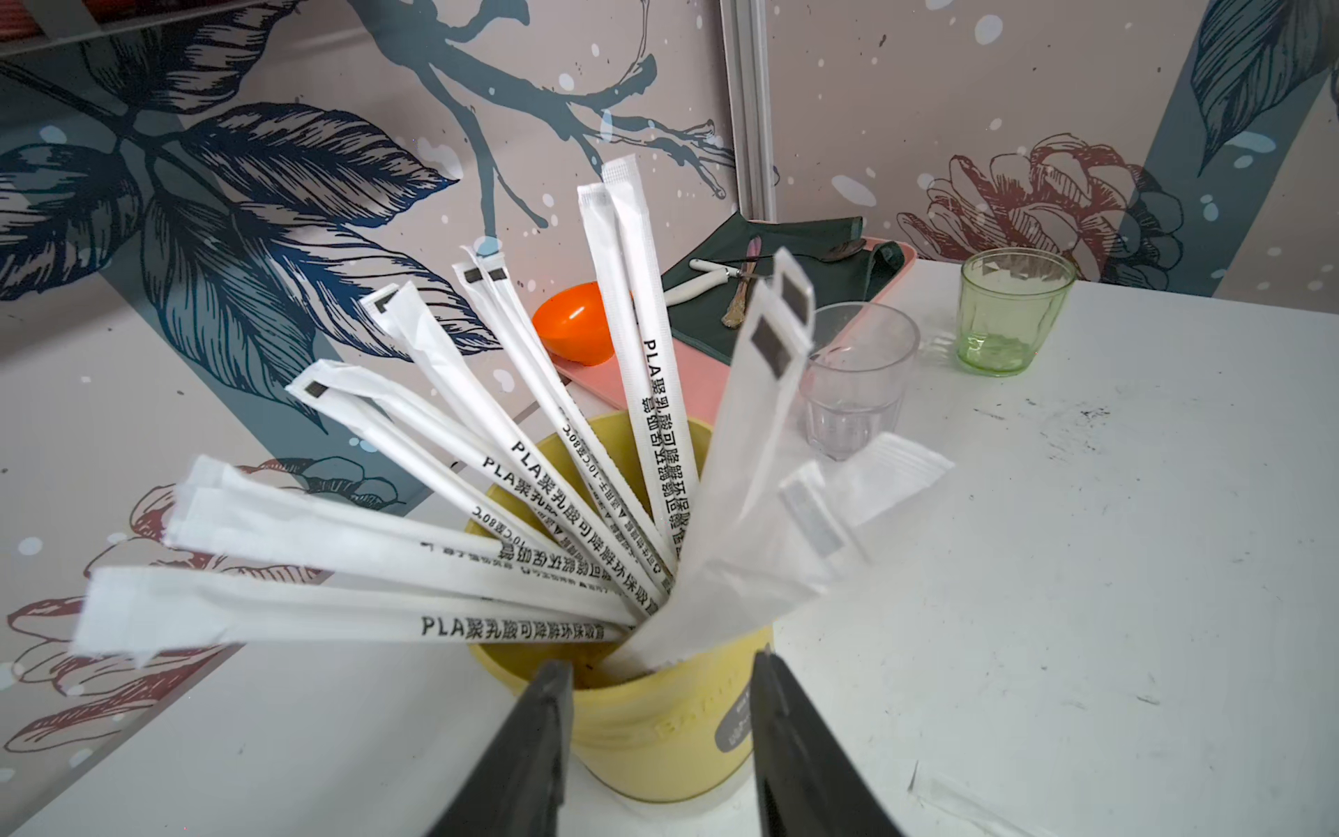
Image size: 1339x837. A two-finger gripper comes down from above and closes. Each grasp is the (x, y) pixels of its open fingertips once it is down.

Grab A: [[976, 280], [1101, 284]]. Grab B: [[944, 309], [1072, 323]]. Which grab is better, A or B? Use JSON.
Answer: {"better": "B", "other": "slips"}

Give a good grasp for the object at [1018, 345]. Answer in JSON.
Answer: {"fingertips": [[944, 299], [1077, 314]]}

